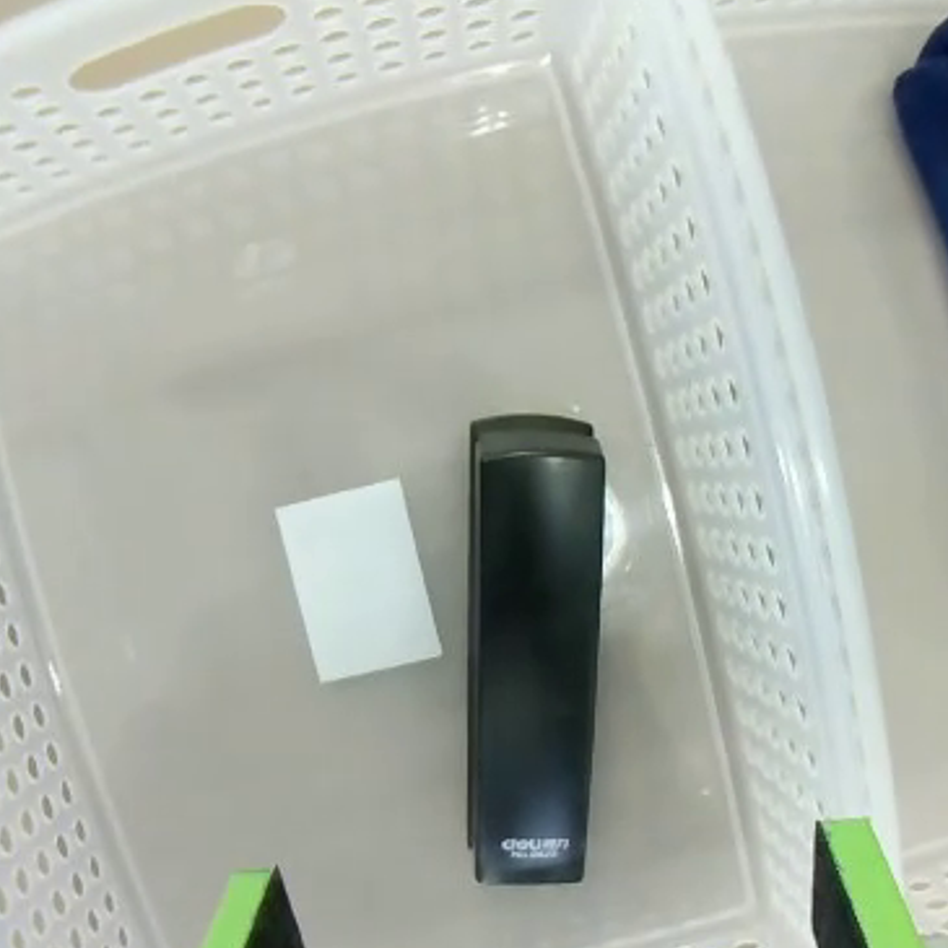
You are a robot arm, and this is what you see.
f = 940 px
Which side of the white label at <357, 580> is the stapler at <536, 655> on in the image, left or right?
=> right
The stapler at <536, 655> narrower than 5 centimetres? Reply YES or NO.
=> YES
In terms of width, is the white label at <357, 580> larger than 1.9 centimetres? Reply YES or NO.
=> YES
